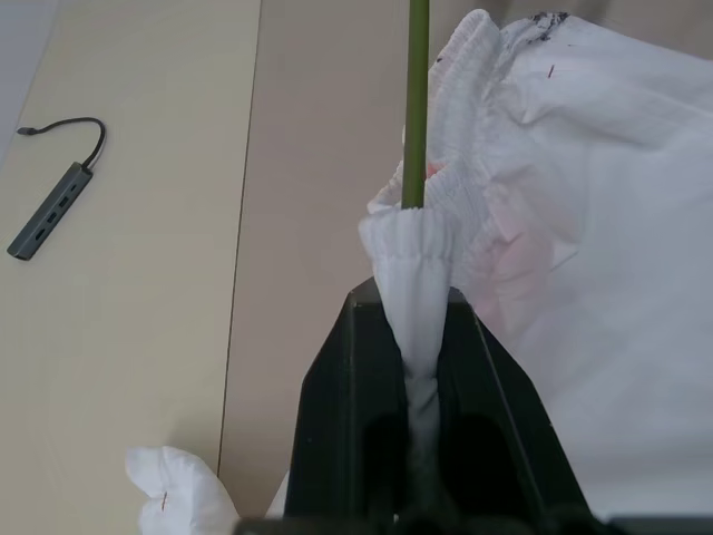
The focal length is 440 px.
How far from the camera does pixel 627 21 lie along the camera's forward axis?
26.7 cm

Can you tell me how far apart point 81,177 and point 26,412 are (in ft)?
0.75

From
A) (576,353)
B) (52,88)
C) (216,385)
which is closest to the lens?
(576,353)

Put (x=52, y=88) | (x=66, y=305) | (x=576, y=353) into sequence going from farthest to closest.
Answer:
(x=52, y=88) → (x=66, y=305) → (x=576, y=353)

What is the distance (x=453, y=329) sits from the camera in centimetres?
6.7

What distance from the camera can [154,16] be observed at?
0.53m

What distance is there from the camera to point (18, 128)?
0.56m

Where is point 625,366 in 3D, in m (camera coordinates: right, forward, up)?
(0.117, 0.190, -0.042)

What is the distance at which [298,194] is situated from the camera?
0.32m

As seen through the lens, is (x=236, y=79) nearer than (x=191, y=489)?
No

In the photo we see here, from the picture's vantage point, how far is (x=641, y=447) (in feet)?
0.58

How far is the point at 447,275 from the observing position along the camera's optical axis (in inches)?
2.69

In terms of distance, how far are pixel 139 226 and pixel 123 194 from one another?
0.06m

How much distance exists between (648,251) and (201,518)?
250 mm

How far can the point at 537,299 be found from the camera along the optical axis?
0.702ft

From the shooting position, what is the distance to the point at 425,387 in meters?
0.07

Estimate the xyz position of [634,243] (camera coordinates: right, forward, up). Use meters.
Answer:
(0.132, 0.209, 0.012)

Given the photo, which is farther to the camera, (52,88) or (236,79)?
(52,88)

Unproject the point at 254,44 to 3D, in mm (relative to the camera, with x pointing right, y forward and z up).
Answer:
(-99, 421, 217)

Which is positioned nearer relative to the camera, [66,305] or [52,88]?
[66,305]

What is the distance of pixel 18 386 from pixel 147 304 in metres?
0.15

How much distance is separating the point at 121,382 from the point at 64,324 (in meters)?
0.10

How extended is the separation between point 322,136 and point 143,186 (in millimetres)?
188
